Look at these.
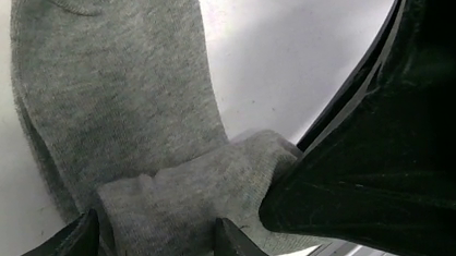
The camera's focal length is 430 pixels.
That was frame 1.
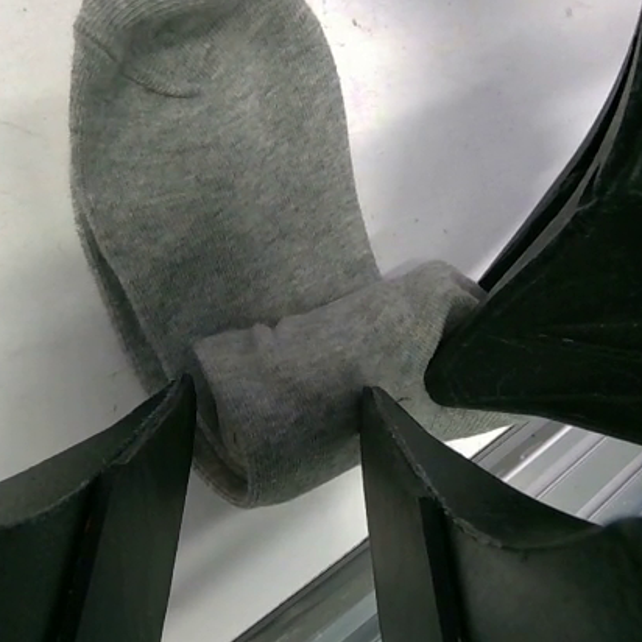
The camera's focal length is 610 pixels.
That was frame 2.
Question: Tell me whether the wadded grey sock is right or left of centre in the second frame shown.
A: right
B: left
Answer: B

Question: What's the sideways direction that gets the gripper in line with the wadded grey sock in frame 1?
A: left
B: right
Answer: A

